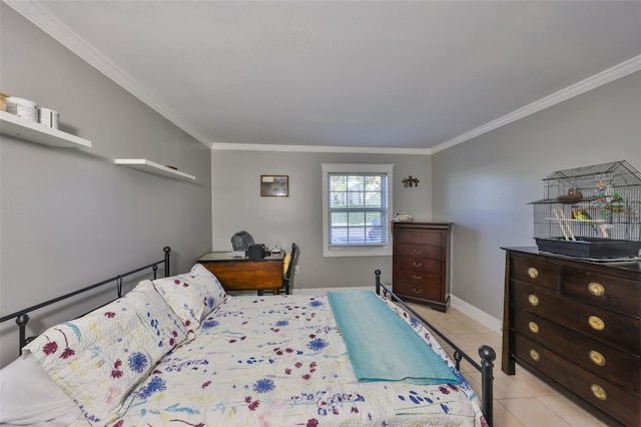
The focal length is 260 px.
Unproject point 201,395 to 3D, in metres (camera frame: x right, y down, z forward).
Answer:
(-0.53, 0.81, 1.17)

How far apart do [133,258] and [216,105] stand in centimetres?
155

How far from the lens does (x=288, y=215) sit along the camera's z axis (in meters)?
4.12

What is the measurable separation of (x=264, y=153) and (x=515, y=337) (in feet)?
12.2

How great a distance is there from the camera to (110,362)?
3.78 feet

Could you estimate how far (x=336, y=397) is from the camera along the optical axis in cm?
116

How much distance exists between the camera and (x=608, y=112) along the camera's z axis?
1986 millimetres

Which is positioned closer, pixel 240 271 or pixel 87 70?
pixel 87 70

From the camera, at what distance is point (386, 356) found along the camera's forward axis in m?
1.41

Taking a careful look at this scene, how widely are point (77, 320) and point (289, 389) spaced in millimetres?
1010

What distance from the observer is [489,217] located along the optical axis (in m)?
3.14

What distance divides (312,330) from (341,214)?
261 cm

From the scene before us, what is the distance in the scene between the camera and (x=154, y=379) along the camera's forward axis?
1274 millimetres

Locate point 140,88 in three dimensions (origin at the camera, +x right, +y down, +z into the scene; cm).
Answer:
(-148, -102, 214)

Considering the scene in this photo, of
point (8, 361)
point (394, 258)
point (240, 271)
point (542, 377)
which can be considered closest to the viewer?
point (8, 361)

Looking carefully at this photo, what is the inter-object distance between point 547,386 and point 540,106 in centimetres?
245

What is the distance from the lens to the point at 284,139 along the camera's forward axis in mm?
3742

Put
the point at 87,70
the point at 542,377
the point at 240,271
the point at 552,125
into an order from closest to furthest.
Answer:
the point at 87,70
the point at 542,377
the point at 552,125
the point at 240,271

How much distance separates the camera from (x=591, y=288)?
1.66m

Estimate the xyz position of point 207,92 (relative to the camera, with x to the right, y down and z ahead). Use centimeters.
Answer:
(-98, -105, 226)

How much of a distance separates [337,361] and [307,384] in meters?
0.24

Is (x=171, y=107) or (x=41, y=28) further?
(x=171, y=107)
